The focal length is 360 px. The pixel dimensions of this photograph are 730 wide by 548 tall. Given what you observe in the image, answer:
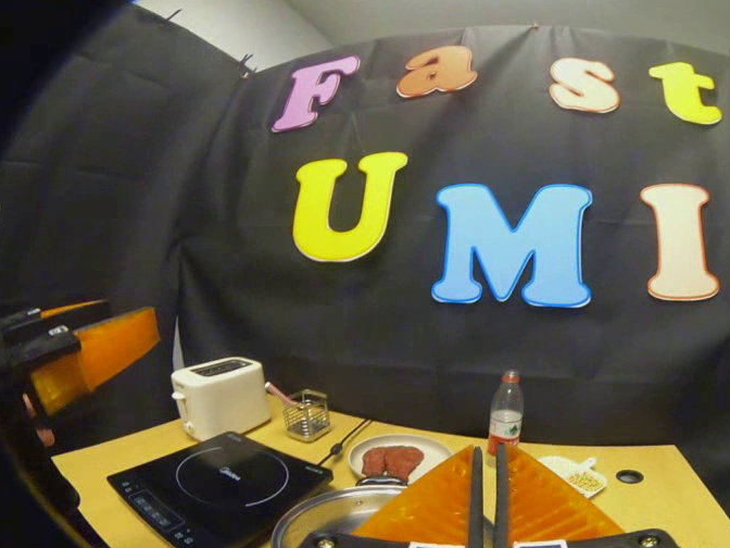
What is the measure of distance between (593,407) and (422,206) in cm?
65.0

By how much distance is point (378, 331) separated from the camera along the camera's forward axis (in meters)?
0.825

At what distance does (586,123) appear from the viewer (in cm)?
63.0

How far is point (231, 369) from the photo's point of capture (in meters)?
0.683

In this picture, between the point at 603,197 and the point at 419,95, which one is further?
the point at 419,95

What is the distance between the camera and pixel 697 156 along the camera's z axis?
476 millimetres

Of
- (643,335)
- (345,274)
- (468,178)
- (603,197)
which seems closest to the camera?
(643,335)

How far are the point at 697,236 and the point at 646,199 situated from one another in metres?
0.149

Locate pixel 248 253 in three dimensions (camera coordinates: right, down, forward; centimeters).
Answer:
(-33.6, -6.8, 94.6)

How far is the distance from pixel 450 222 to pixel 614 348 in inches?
18.97

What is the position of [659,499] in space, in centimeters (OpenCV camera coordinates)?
(43.4, 42.1, 28.8)

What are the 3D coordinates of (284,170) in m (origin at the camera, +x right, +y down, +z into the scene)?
(-0.251, -0.331, 0.947)

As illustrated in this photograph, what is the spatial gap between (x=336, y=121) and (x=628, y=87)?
31.73 inches

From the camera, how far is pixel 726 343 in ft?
1.305

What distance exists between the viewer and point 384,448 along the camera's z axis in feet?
1.968

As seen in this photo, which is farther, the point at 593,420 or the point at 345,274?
the point at 345,274

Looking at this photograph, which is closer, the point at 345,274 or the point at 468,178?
the point at 468,178

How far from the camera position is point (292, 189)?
92.8cm

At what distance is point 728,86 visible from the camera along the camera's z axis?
0.409 m

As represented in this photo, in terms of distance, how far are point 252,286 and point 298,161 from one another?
0.403 m

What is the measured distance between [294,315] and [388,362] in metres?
0.287

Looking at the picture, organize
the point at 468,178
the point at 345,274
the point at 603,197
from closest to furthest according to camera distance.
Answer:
the point at 603,197, the point at 468,178, the point at 345,274

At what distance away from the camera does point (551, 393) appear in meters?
0.610
